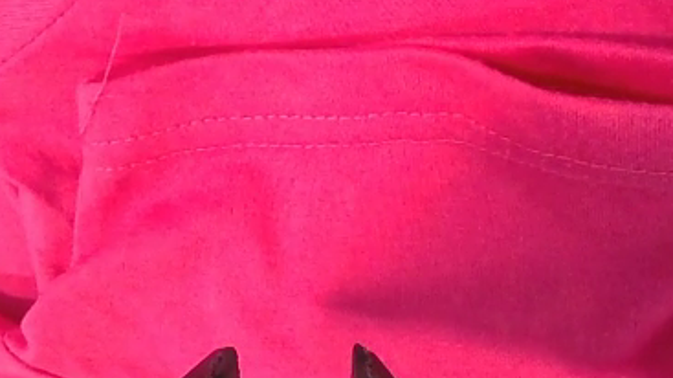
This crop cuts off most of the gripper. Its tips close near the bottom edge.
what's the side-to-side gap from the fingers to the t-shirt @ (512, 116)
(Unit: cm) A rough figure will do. Right by 4 centimeters.
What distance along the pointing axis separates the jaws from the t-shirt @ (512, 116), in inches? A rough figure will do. 1 inch.
